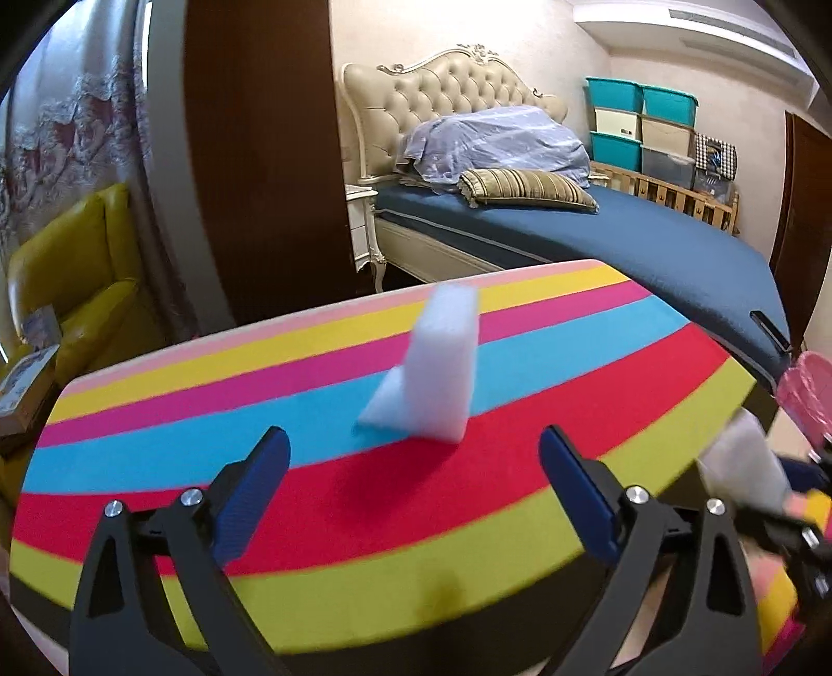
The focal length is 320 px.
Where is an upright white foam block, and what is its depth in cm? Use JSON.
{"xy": [442, 364], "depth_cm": 14.7}
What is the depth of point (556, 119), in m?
2.072
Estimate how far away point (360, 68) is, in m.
1.240
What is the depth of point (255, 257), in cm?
51.2
